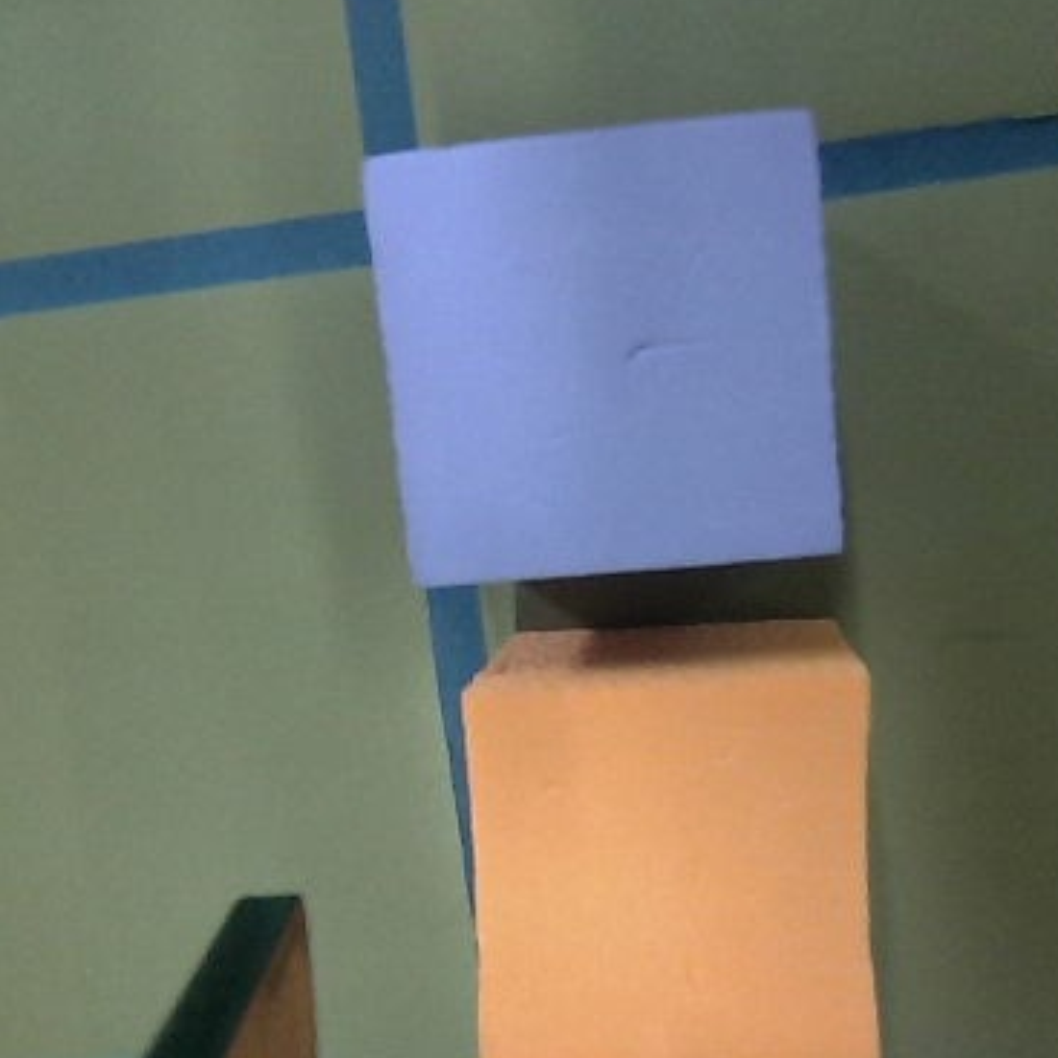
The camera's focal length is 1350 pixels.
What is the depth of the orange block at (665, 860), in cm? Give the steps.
Actual span ≈ 5.5 cm
Opposite edges: (476, 867), (865, 854)
Span in the image = √((865 − 476)² + (867 − 854)²) = 389 px
Depth = focal length × actual span / span in the image = 1350 × 5.5 / 389 = 19.1 cm
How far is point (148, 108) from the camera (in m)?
0.244
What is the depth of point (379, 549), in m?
0.251
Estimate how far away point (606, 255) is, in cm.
18.0
